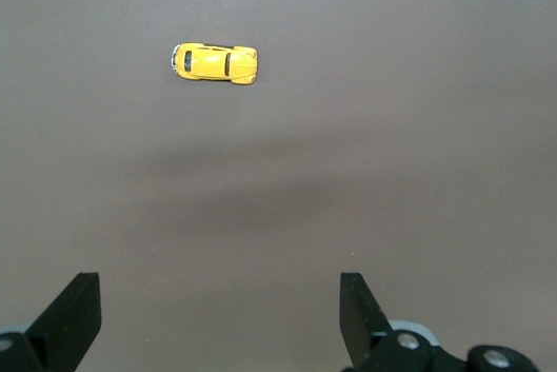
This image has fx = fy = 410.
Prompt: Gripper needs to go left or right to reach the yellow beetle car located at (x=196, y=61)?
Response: Left

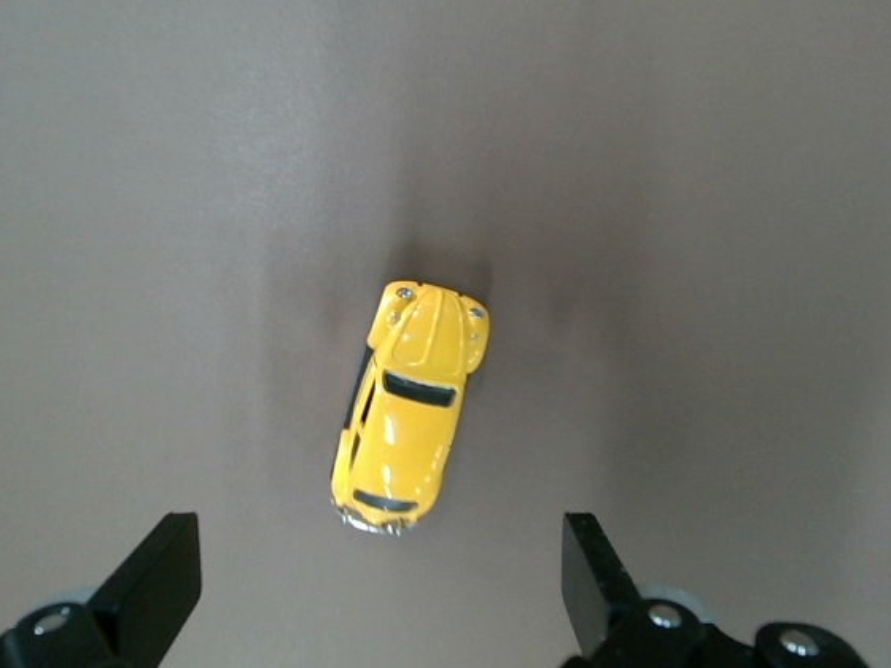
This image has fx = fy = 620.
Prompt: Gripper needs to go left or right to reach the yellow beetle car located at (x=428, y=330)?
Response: Right

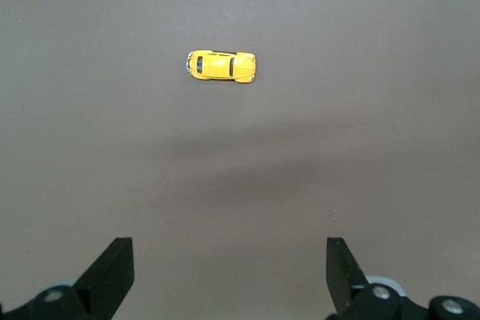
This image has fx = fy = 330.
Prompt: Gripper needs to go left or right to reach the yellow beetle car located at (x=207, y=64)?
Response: Left

